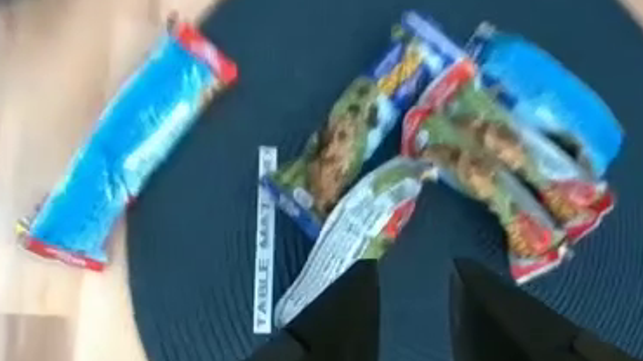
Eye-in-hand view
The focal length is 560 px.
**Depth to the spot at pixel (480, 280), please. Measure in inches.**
3.6 in

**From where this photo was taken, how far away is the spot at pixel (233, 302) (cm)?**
29.7 cm

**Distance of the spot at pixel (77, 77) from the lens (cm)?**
28.7 cm

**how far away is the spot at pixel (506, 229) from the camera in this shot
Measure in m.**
0.333 m

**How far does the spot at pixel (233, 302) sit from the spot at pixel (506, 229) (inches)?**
6.5 in

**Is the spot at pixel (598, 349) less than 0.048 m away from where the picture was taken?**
No

